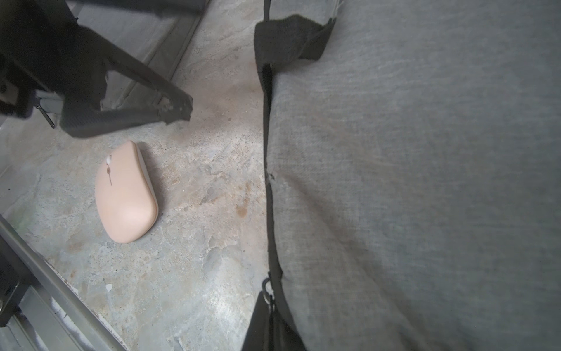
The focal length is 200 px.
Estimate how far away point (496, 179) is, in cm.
10.6
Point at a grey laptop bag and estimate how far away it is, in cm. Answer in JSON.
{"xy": [425, 182], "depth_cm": 11.0}
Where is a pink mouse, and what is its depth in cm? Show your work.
Location: (124, 194)
Endpoints: (95, 202), (151, 184)
Size in pixels = √((151 - 95)² + (202 - 184)²) = 59 px
Actual size ≈ 6.0 cm
Depth = focal length · actual size / size in pixels = 200 · 6.0 / 59 = 20.3 cm
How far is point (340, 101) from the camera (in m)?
0.137
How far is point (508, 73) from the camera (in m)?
0.117
